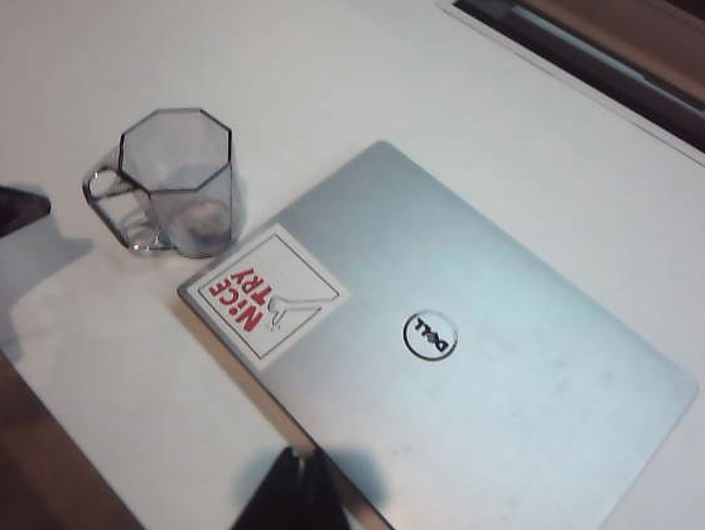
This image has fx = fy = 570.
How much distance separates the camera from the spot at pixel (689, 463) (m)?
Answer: About 0.403 meters
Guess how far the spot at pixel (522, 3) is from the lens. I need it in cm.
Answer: About 64.9 centimeters
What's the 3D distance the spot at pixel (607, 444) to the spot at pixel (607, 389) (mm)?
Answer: About 39 millimeters
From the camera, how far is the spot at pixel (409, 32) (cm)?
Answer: About 62.0 centimeters
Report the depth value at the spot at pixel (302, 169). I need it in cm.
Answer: About 52.4 centimeters
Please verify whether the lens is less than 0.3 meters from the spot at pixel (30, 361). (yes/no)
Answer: No
